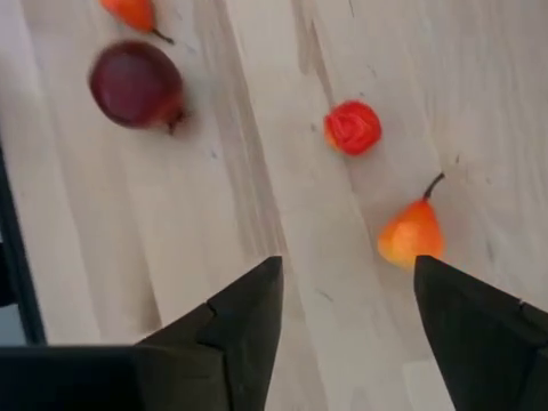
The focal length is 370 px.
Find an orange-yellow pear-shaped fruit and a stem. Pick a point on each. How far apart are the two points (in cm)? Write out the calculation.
Orange-yellow pear-shaped fruit: pixel (410, 239), depth ~ 18.1 cm
Stem: pixel (441, 176), depth ~ 19.5 cm
Gap across the image ~ 3.8 cm
Depth gap = 19.5 - 18.1 = 1.4 cm
Straight-line distance = sqrt(gap across the image**2 + depth gap**2) = sqrt(3.8**2 + 1.4**2) = 4.0 cm
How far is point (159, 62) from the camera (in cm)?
19.7
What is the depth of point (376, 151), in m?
0.206
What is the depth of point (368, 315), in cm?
21.0
